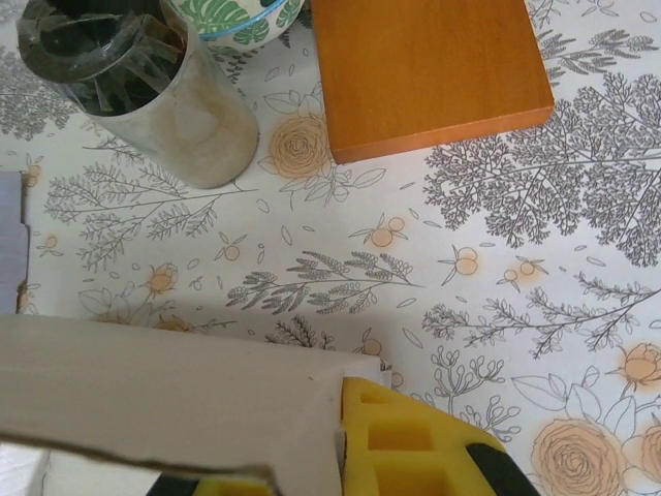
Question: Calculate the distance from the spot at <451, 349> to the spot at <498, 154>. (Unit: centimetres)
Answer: 11.1 cm or so.

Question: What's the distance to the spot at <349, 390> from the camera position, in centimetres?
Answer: Roughly 8.4 cm.

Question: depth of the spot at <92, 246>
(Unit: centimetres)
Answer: That's 26.2 cm.

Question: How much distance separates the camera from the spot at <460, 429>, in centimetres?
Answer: It's 6.8 cm away.

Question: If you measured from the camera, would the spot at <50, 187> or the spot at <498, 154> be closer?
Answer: The spot at <498, 154> is in front.

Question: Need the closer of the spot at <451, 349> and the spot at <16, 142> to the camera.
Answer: The spot at <451, 349> is nearer.

